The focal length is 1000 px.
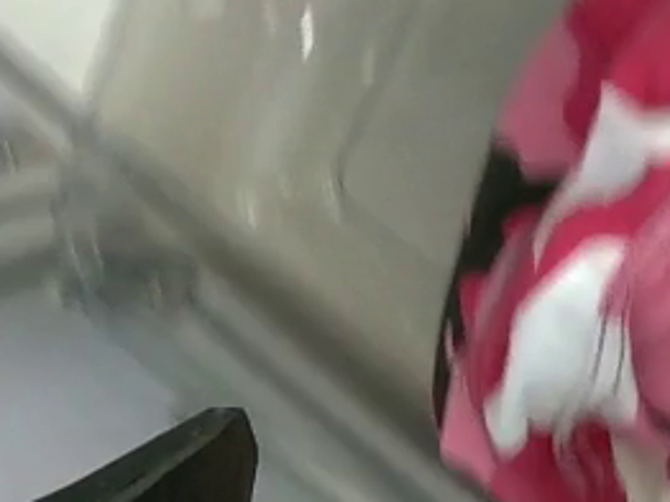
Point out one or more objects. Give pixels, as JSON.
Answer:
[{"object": "clear bin", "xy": [326, 21]}]

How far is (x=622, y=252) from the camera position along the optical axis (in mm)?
209

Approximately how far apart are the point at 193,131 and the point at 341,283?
9.7 cm

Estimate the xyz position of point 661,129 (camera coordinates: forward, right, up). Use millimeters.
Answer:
(200, 67, 25)

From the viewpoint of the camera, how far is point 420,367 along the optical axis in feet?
1.54

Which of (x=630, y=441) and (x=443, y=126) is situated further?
(x=443, y=126)

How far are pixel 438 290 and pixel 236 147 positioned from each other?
0.11 meters

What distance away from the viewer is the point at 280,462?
430mm

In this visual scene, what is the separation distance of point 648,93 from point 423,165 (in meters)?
0.25

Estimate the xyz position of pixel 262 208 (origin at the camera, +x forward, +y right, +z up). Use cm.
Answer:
(48.6, -3.3, 1.9)

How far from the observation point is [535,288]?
0.22m

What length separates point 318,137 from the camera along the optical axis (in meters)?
0.47

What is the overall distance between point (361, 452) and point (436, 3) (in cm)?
19.7

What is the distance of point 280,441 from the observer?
1.424 ft

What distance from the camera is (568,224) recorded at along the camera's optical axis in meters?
0.21

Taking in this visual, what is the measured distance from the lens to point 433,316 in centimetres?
46.1

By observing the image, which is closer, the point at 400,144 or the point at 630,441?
the point at 630,441
